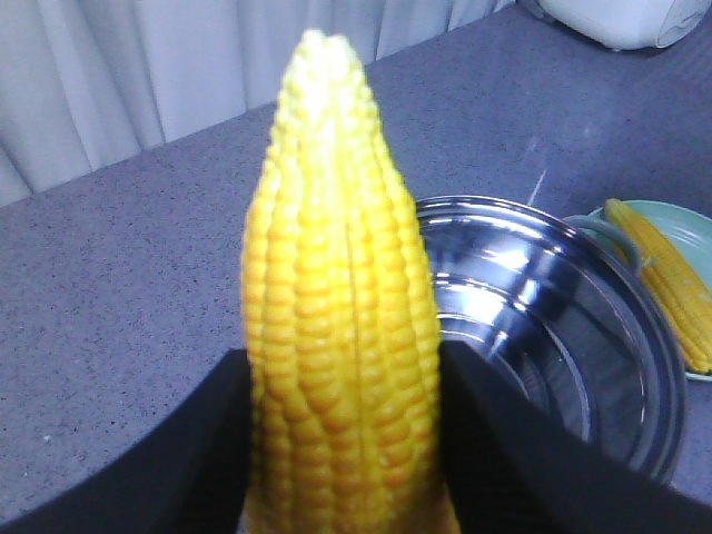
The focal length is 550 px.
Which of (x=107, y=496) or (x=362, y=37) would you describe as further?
(x=362, y=37)

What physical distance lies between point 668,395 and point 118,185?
505mm

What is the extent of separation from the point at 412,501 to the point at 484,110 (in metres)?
0.63

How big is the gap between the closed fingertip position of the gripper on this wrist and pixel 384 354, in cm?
2.6

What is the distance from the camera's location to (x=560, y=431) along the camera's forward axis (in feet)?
0.27

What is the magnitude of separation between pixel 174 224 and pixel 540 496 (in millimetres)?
510

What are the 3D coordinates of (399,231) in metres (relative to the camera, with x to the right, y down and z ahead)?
(0.011, -0.002, 0.105)

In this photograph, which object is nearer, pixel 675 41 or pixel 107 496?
pixel 107 496

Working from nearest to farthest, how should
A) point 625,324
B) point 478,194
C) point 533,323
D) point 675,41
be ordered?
point 625,324 < point 533,323 < point 478,194 < point 675,41

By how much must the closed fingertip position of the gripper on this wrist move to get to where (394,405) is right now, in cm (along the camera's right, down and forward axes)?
(0.8, -0.2, -2.7)

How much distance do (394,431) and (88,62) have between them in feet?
1.68

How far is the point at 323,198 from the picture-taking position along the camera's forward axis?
100 millimetres

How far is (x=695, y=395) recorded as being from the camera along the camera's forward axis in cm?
45.0

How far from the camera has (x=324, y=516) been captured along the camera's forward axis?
0.09 metres

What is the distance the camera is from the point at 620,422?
0.34 meters

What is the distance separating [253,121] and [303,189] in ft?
1.85

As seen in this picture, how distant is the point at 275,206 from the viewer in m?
0.10

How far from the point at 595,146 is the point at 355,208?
636 millimetres

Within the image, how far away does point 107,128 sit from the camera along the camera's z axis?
1.813 ft

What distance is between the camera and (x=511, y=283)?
16.45 inches

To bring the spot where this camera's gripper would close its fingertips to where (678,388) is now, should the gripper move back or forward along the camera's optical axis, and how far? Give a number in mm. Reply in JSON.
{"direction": "forward", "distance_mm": 205}

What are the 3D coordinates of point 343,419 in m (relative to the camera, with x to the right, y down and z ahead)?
(0.000, 0.029, 0.090)

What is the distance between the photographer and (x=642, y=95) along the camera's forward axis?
722 millimetres

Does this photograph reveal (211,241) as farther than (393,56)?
No

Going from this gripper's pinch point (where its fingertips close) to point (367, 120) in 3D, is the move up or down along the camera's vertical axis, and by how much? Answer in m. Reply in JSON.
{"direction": "up", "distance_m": 0.053}

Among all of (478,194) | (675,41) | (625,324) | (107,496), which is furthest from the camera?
(675,41)

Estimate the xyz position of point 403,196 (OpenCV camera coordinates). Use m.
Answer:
(0.012, -0.009, 0.107)
